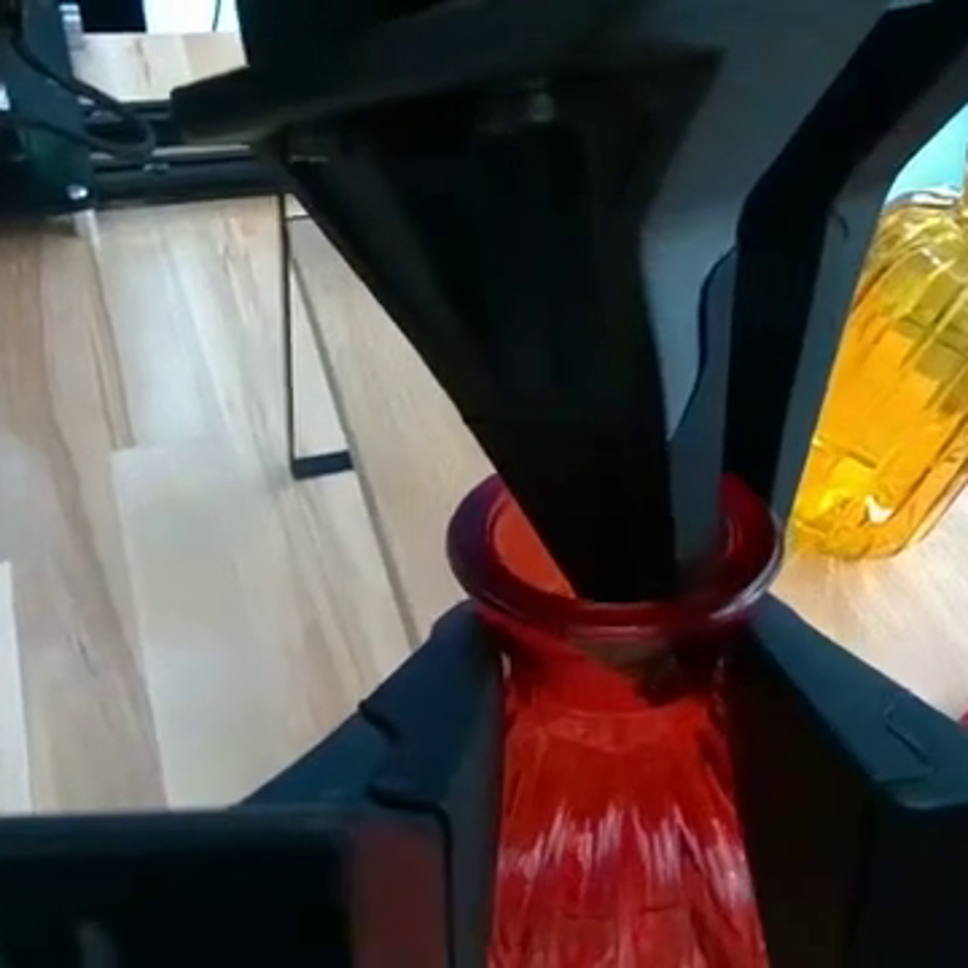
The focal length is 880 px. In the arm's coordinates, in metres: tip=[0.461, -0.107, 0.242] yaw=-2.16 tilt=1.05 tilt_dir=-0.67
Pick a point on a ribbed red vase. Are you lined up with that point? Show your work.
Ribbed red vase: at (625, 885)
Where the gripper would land if lowered vertically: (610, 634)
Error right in the picture ≈ 0.003 m
Error up in the picture ≈ -0.027 m
Picture right, in the arm's axes = (cos(yaw), sin(yaw)) = (cos(-2.16), sin(-2.16)) = (-0.556, -0.831)
Picture up, in the arm's axes = (-sin(yaw), cos(yaw)) = (0.831, -0.556)
Move = error right * picture right + error up * picture up = 0.003 * (-0.556, -0.831) + (-0.027) * (0.831, -0.556) = (-0.024, 0.013) m
New position = tip + move = (0.461, -0.107) + (-0.024, 0.013) = (0.437, -0.094) m
Length of the move = sqrt((-0.024)^2 + 0.013^2) = 0.027 m
Lined up (within 0.02 m)? 0.027 >= 0.02, so no
